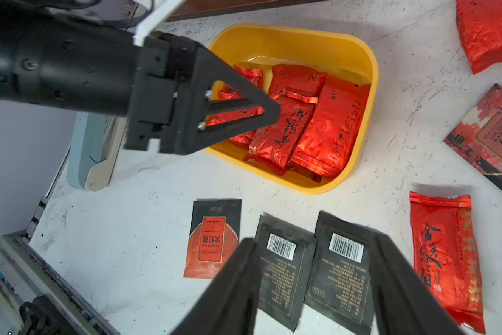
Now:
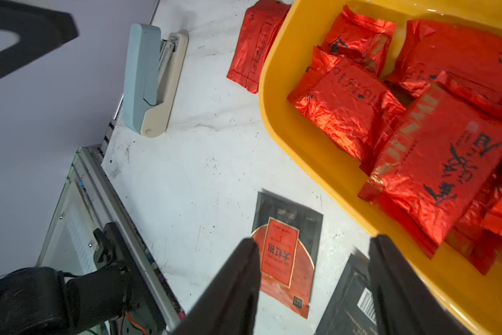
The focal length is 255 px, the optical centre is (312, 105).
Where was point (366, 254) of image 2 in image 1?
[270, 213]
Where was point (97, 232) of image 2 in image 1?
[25, 306]
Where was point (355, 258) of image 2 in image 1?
[263, 217]
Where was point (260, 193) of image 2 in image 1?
[195, 202]
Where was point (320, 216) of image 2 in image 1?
[240, 201]
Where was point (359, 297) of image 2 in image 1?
[267, 242]
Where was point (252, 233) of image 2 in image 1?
[190, 235]
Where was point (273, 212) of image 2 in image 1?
[206, 211]
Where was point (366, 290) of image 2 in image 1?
[271, 234]
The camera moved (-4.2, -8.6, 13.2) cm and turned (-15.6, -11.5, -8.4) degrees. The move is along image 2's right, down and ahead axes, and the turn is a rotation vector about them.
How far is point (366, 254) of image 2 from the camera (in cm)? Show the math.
In image 1: (270, 213)
Lens distortion: small, but non-square pixels can throw off triangulation
Depth ≈ 21.6 cm
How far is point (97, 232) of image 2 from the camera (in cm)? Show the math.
In image 1: (25, 306)
Lens distortion: small, but non-square pixels can throw off triangulation
Depth ≈ 40.1 cm
